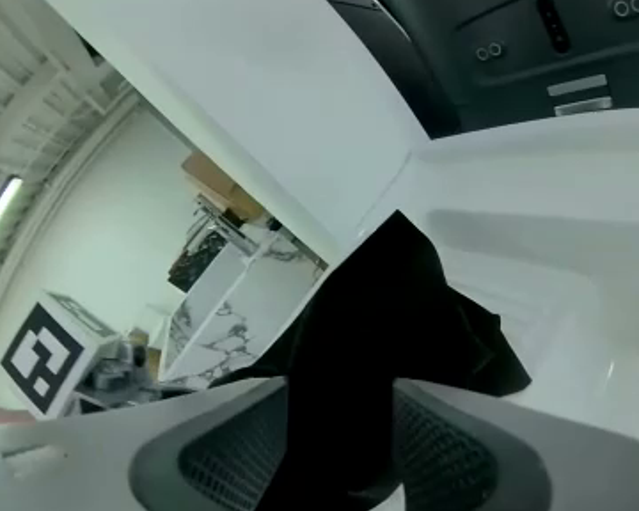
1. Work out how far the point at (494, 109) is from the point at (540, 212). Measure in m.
Roughly 0.363 m
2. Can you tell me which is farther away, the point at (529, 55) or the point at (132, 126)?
The point at (132, 126)
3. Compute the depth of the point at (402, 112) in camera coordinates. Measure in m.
Roughly 0.382 m
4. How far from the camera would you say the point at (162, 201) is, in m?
Roughly 3.445 m
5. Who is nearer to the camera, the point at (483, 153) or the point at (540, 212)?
The point at (540, 212)
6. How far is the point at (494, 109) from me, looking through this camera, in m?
Roughly 0.422 m
